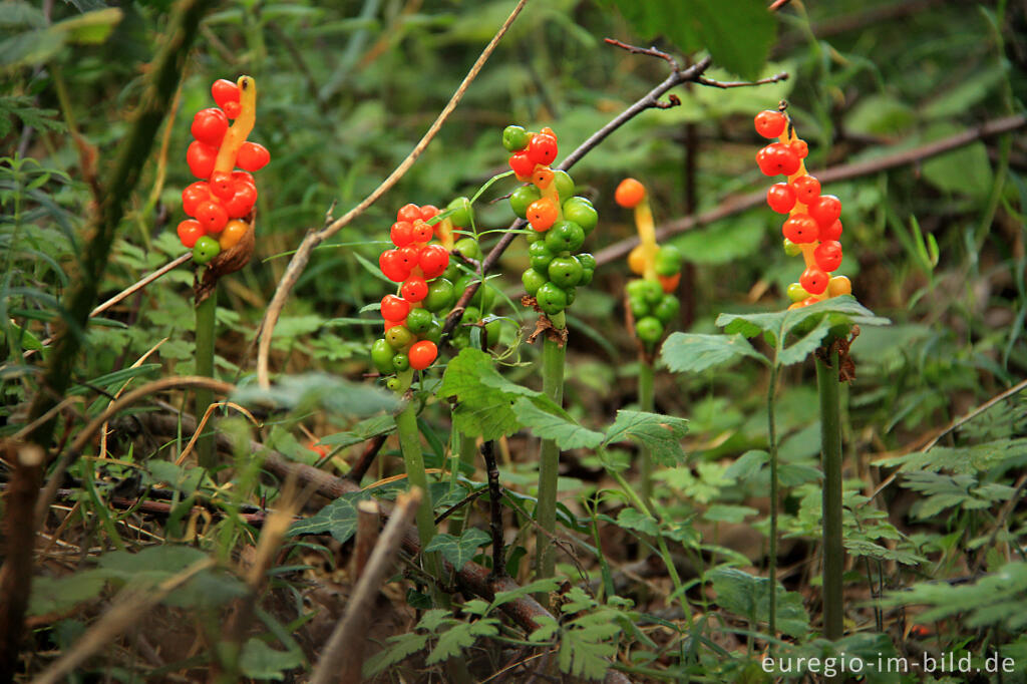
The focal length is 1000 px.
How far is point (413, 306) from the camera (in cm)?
39.2
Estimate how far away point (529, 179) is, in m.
0.409
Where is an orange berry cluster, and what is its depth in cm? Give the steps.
Location: (802, 213)
Opposite edges: (769, 110), (828, 297)
Apparent span = √((828 - 769)² + (297 - 110)²) = 196 px
Physical span ≈ 8.0 cm
Distance from the camera = focal length × physical span / apparent span = 1000 × 8.0 / 196 = 40.8 cm
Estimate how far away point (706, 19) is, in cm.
35.2
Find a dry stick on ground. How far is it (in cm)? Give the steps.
Location: (411, 541)
Opposite edges: (147, 413), (629, 680)
Apparent span = √((629 - 147)² + (680 - 413)²) = 551 px
Physical span ≈ 22.9 cm
Distance from the camera = focal length × physical span / apparent span = 1000 × 22.9 / 551 = 41.6 cm
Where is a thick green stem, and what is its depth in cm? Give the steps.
Location: (830, 494)
Opposite edges: (830, 352), (832, 640)
Apparent span = √((832 - 830)² + (640 - 352)²) = 288 px
Physical span ≈ 11.6 cm
Distance from the camera = focal length × physical span / apparent span = 1000 × 11.6 / 288 = 40.3 cm
